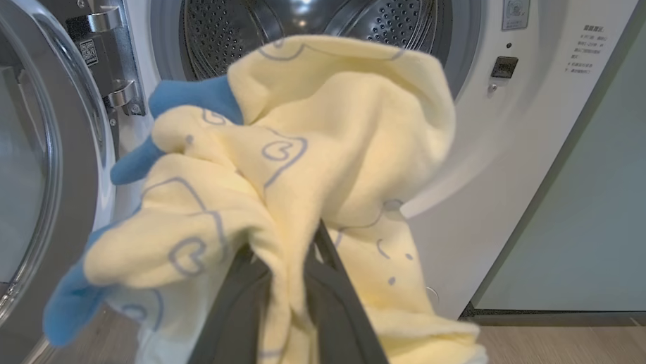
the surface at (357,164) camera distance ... 4.1 inches
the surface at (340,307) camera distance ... 2.7 inches
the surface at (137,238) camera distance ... 3.1 inches
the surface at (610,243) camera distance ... 20.3 inches
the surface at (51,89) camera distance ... 8.4 inches
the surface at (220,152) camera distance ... 3.9 inches
